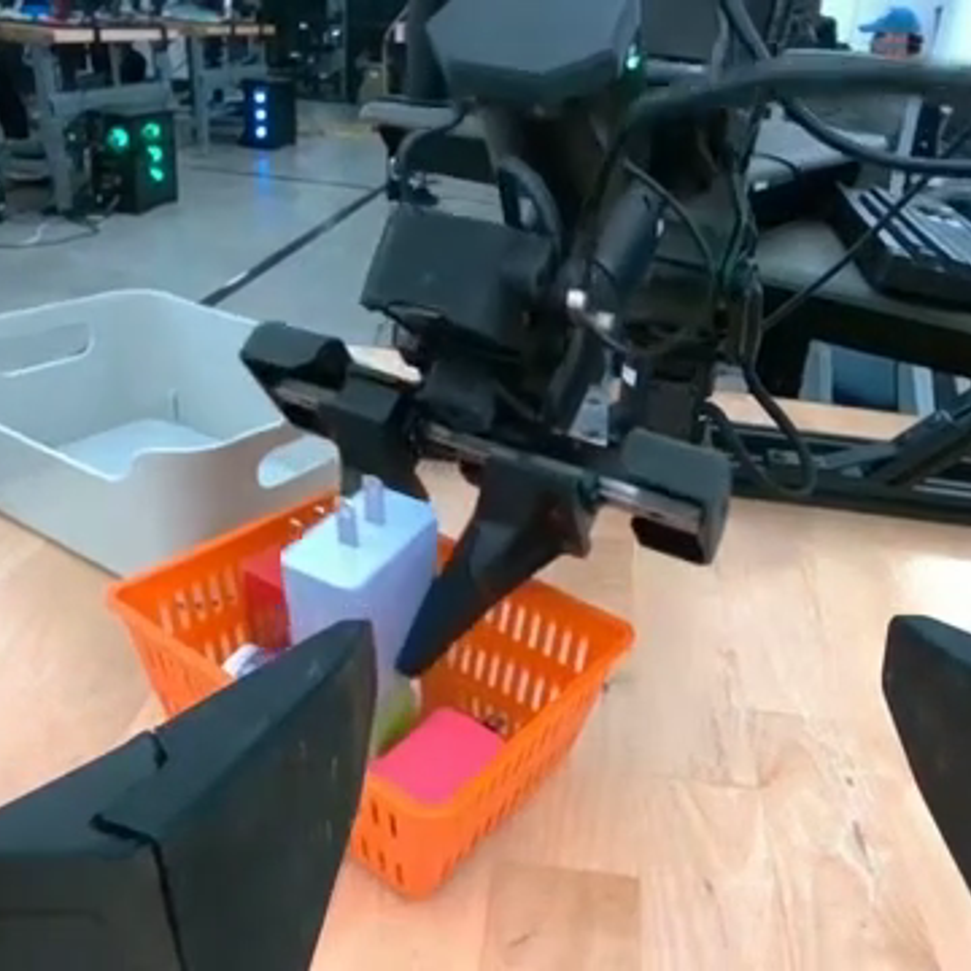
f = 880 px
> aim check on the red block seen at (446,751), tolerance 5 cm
Nope
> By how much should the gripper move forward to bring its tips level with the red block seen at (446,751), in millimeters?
The red block seen at (446,751): 139 mm.
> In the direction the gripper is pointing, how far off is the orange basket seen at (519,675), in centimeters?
I'd say 18.6 cm.
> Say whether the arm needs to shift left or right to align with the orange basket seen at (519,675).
Going by the photo, left.
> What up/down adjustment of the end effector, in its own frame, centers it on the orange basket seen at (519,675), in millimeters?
You'd move 119 mm down.
